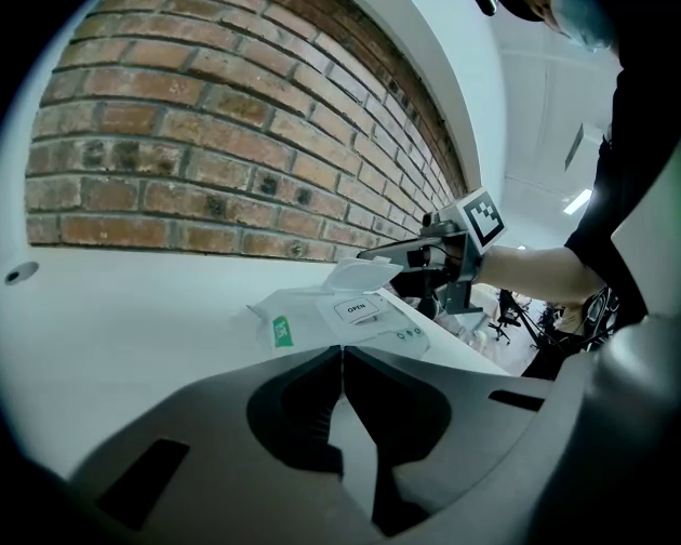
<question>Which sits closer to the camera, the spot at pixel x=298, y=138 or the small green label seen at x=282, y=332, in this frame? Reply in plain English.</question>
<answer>The nearer one is the small green label seen at x=282, y=332.</answer>
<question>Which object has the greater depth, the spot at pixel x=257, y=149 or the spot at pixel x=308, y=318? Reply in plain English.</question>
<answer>The spot at pixel x=257, y=149, by depth.</answer>
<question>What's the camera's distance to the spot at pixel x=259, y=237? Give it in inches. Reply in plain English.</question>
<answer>Roughly 12.3 inches from the viewpoint.</answer>
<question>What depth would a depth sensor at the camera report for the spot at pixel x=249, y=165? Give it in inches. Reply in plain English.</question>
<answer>Approximately 9.3 inches.</answer>
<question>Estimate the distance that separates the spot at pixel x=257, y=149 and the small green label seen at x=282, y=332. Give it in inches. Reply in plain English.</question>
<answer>Best guess: 12.0 inches.</answer>
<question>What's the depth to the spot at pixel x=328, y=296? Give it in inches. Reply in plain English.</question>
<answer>6.5 inches or so.</answer>
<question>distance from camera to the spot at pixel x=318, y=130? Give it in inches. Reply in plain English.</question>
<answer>Close to 10.8 inches.</answer>
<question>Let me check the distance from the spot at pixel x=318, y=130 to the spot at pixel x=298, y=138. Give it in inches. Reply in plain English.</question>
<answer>That's roughly 2.0 inches.</answer>
